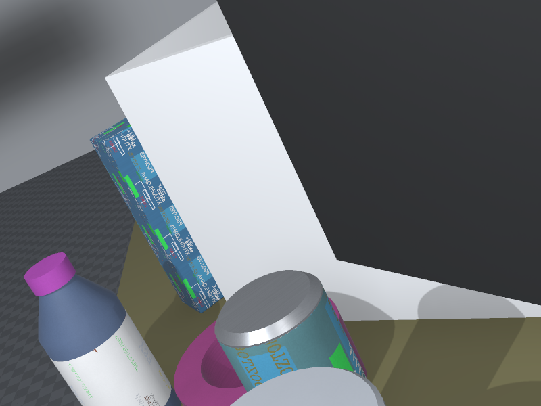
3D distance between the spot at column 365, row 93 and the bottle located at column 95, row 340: 26.8 centimetres.
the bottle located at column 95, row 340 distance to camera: 48.3 centimetres.
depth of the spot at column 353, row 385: 27.8 centimetres.
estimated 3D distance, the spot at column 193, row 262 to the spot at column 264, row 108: 20.6 centimetres.
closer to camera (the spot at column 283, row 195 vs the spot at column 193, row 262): The spot at column 283, row 195.
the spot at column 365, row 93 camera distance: 30.6 centimetres.
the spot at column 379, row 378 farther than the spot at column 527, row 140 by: 21.5 centimetres.
